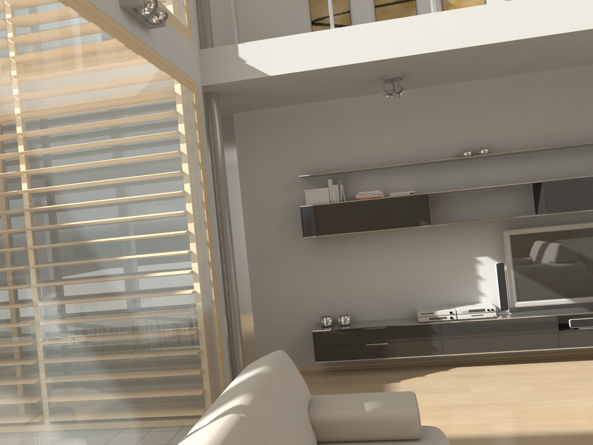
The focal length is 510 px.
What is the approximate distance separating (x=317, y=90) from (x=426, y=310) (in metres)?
2.30

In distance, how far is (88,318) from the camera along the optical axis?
2.31 metres

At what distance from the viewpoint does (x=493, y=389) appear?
4.16m

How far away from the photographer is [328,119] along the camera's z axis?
17.0ft

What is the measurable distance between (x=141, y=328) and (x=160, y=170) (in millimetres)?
1022

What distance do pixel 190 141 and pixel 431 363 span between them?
313 centimetres

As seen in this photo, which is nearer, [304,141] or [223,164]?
[223,164]

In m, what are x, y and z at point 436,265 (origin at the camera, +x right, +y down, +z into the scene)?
(1.37, 0.42, 5.03)

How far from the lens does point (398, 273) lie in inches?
200

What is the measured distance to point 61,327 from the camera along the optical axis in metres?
2.12

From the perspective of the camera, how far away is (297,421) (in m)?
2.23

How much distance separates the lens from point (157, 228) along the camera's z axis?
3.13 m

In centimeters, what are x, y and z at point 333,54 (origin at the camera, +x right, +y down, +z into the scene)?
(29, -133, 407)

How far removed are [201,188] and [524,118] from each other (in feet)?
10.3

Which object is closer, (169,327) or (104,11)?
(104,11)

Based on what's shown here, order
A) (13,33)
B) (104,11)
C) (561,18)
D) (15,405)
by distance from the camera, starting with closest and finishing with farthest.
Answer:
(15,405)
(13,33)
(104,11)
(561,18)

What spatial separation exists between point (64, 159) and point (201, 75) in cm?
221

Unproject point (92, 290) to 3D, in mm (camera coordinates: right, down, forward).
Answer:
(-940, 313, 2365)

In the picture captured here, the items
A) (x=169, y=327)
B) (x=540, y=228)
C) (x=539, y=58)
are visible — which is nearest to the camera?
(x=169, y=327)

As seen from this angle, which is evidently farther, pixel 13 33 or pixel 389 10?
pixel 389 10

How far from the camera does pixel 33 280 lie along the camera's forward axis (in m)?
1.97

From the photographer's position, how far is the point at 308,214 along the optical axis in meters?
4.92

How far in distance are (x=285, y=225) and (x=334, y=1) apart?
2304 mm
